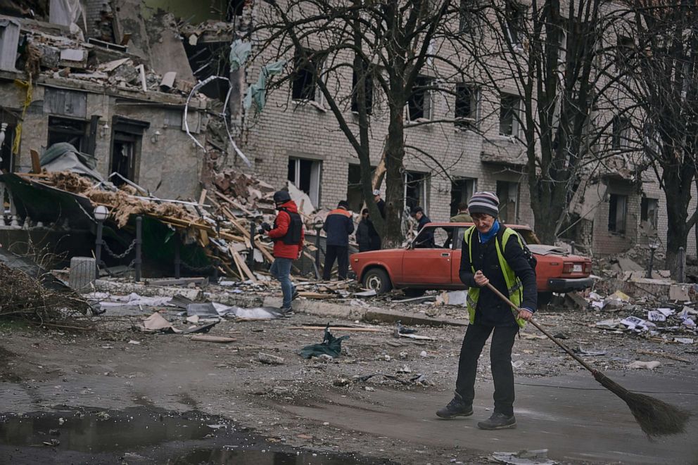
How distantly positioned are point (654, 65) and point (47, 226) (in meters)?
12.6

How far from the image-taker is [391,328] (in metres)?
12.2

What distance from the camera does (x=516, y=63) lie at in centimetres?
1909

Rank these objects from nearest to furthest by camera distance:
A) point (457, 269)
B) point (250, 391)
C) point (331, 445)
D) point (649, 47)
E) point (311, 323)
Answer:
point (331, 445) → point (250, 391) → point (311, 323) → point (457, 269) → point (649, 47)

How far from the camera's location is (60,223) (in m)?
18.1

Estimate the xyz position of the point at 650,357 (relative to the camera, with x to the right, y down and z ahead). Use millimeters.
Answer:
(3665, 1522, 10750)

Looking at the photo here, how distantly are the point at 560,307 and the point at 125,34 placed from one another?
14.3m

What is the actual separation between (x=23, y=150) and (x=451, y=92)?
10.2 metres

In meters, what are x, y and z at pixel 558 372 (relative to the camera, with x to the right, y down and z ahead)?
(2.21, 1.48, 9.35)

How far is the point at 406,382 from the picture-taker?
8.09 m

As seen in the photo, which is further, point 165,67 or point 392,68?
point 165,67

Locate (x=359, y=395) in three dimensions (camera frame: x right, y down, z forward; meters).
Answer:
(0.09, 1.35, 7.36)

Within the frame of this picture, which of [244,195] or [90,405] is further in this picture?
[244,195]

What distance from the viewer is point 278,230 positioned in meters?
13.1

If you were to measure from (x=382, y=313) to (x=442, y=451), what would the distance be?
7779mm

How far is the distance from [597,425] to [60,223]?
14.1 m

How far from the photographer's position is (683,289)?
17859 mm

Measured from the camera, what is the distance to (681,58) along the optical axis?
1859 cm

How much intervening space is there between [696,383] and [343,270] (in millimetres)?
10858

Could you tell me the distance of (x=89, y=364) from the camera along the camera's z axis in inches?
306

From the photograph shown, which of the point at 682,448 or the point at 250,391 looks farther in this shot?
the point at 250,391

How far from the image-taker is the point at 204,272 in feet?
61.7

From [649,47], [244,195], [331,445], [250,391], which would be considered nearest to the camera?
[331,445]
